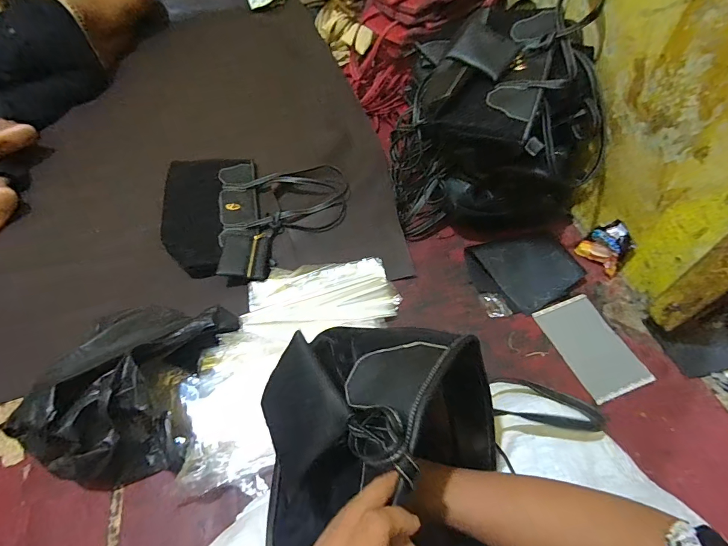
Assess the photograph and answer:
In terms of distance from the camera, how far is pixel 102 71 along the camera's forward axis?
1.493 meters

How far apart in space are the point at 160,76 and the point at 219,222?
3.236ft

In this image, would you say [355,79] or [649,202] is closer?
[649,202]

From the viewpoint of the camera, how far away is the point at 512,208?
0.851 meters

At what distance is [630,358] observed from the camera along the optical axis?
0.772m

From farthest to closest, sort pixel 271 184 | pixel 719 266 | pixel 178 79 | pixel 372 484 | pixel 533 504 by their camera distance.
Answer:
1. pixel 178 79
2. pixel 271 184
3. pixel 719 266
4. pixel 533 504
5. pixel 372 484

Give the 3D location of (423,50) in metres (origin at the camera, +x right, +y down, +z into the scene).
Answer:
(0.148, -0.550, 0.936)

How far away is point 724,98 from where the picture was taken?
58.7 cm

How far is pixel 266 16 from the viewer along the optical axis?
1.747m

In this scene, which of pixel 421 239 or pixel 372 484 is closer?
pixel 372 484

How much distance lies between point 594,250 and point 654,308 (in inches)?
7.51

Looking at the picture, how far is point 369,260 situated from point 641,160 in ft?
1.960

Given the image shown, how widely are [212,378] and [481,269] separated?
624 millimetres

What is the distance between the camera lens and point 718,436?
27.09 inches

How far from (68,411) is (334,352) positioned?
0.475 metres

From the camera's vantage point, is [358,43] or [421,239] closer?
[421,239]

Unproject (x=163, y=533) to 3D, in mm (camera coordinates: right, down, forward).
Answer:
(-334, 433, 631)

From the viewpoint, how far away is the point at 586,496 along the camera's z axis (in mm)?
340

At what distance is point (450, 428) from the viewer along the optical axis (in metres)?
0.433

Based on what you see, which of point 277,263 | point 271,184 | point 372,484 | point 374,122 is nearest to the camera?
point 372,484

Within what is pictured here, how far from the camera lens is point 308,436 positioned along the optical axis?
351 millimetres

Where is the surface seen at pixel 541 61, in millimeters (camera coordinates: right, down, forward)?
(364, -434, 779)

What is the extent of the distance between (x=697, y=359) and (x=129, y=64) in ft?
6.830
